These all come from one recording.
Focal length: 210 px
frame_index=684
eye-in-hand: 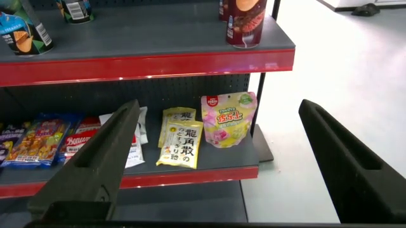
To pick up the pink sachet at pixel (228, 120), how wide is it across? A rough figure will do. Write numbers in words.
sixteen centimetres
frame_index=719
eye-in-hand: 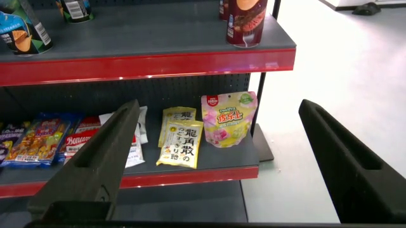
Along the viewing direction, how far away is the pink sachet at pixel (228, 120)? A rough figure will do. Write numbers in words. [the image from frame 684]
sixty-nine centimetres
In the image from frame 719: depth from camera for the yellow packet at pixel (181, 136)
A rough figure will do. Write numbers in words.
seventy-six centimetres
